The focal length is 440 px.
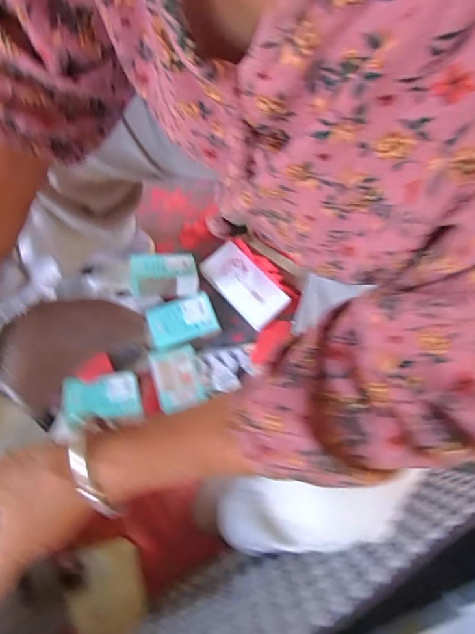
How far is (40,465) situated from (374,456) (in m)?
0.184

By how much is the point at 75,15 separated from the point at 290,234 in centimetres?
18.4

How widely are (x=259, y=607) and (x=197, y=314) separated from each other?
445mm

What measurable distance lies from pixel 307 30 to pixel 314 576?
1.441 feet

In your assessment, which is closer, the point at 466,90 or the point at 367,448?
the point at 466,90

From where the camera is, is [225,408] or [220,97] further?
[225,408]

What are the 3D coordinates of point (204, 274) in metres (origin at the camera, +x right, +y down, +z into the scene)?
(-0.057, -0.075, 0.769)

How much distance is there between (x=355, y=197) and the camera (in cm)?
20.4

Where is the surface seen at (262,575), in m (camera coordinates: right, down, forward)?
(0.025, 0.263, 0.451)

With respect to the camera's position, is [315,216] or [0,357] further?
[0,357]

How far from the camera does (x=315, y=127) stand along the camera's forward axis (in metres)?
0.175

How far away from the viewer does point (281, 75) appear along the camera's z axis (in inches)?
6.76

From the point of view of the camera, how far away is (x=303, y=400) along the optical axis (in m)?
0.230

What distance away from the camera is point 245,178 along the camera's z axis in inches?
10.57

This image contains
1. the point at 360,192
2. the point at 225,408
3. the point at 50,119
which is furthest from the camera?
the point at 50,119

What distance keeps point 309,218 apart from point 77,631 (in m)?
0.699

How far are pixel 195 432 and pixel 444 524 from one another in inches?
10.54

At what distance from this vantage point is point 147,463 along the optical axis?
0.252 m

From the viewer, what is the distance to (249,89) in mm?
188

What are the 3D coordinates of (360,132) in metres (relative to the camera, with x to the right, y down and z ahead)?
(0.047, -0.070, 0.168)

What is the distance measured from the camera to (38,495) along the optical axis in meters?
0.242

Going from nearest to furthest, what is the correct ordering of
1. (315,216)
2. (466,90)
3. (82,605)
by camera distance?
(466,90) → (315,216) → (82,605)

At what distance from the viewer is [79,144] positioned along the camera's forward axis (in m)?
0.352
